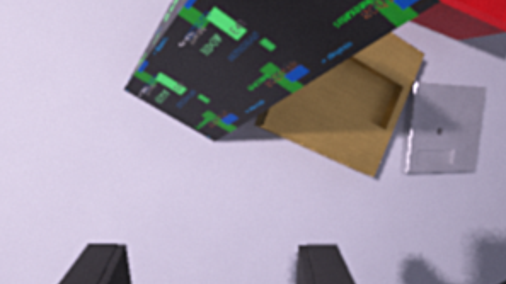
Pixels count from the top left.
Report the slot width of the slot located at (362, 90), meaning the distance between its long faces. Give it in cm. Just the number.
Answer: 3.5
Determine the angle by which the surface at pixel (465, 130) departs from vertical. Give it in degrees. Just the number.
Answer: 90
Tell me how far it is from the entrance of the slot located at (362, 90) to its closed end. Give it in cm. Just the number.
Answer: 0.9
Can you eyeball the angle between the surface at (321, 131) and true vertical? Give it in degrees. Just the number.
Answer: 90
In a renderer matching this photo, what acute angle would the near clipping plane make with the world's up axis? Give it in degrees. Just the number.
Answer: 68
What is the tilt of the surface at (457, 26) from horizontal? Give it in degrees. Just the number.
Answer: 90
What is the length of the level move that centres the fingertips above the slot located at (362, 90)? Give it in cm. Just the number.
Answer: 16.2
